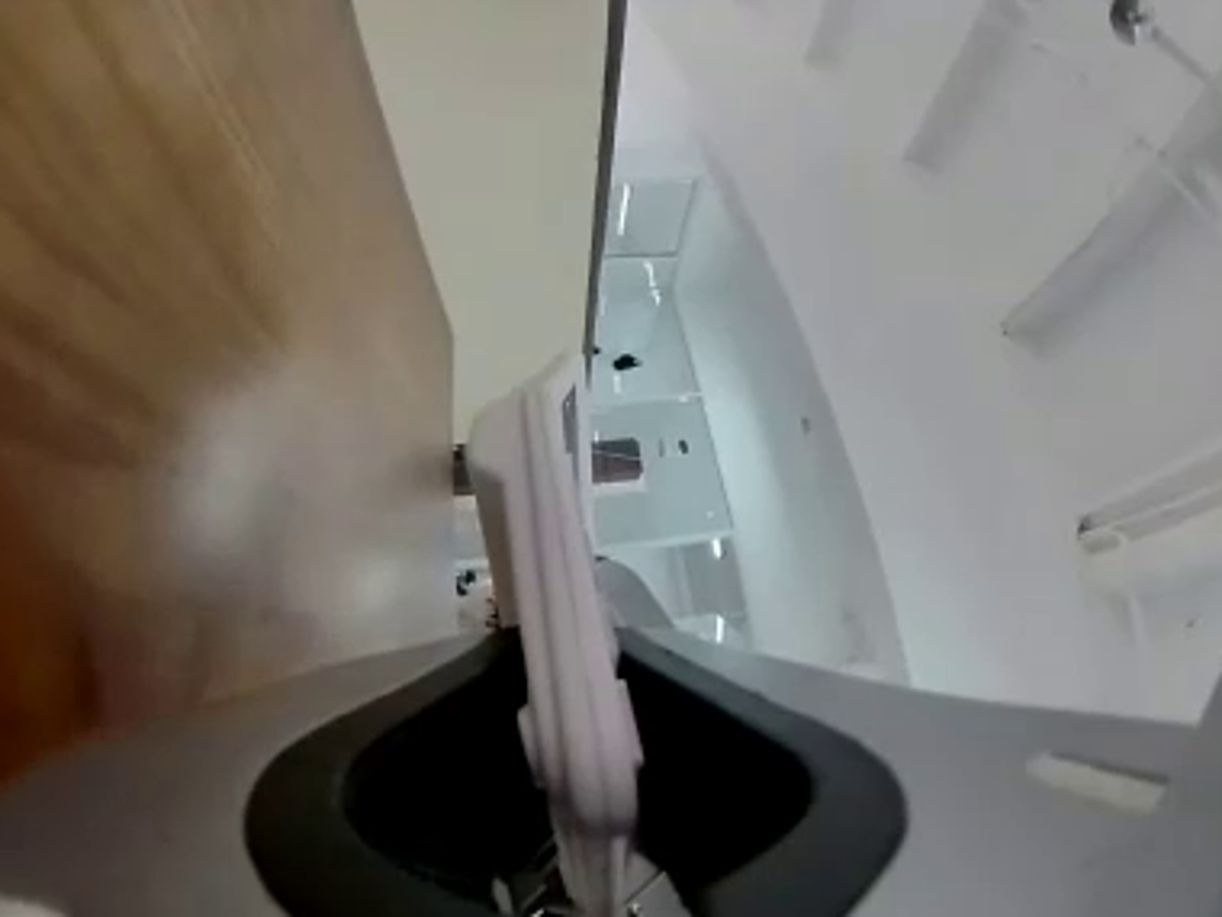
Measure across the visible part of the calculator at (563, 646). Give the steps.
Real size ≈ 1.9 cm
Endpoints: (521, 653), (617, 638)
Apparent size = √((617 - 521)² + (653 - 638)²) = 97 px
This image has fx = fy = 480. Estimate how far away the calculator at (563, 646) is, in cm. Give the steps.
Depth = focal length × real size / apparent size = 480 × 1.9 / 97 = 9.4 cm
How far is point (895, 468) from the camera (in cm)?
206.3
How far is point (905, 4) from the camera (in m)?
2.346
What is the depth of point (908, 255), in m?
2.581
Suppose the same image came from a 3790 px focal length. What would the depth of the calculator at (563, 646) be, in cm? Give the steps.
Depth = focal length × real size / apparent size = 3790 × 1.9 / 97 = 74.2 cm
